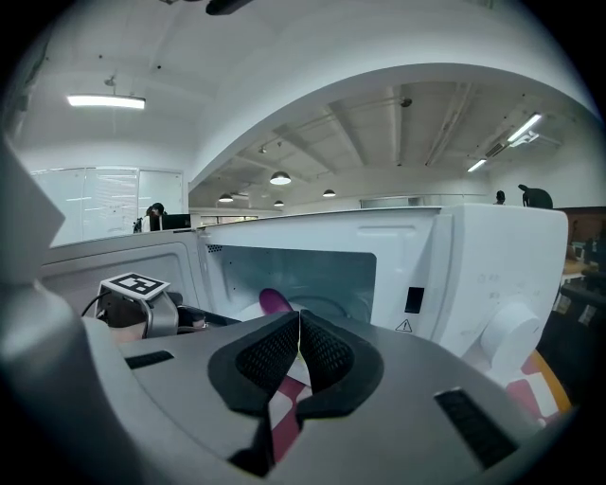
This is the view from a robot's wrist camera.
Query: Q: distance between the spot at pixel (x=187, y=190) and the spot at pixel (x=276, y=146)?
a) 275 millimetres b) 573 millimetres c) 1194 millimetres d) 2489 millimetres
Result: d)
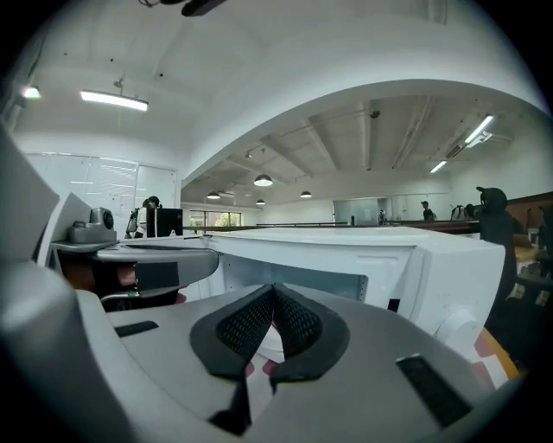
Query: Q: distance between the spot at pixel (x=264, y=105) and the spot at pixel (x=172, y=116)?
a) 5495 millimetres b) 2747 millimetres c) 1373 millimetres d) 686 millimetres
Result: b)
